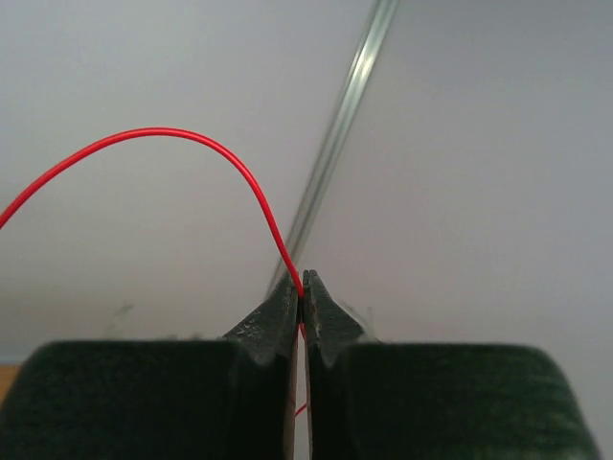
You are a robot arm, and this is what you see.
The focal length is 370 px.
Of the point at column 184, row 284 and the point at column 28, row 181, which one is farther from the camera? The point at column 184, row 284.
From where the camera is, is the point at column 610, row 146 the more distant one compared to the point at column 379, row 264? No.
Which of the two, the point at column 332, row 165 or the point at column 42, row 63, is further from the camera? The point at column 332, row 165 is further.
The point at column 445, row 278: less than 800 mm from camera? Yes.
